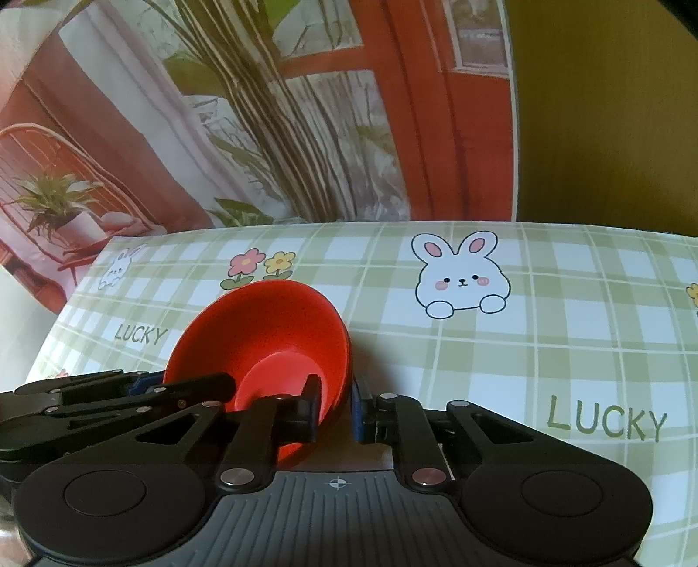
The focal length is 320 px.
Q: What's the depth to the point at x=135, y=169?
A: about 35.5 centimetres
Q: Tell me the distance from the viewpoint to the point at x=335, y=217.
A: about 36.3 centimetres
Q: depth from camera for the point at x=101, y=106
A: about 25.3 centimetres
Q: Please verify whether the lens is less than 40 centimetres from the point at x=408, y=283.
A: yes
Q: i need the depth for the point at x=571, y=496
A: about 4.1 centimetres
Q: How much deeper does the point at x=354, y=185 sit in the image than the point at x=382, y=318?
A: about 8.8 centimetres
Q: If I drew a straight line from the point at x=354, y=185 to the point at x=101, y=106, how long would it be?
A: about 31.7 centimetres
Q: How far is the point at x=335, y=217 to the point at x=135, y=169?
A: about 28.4 centimetres
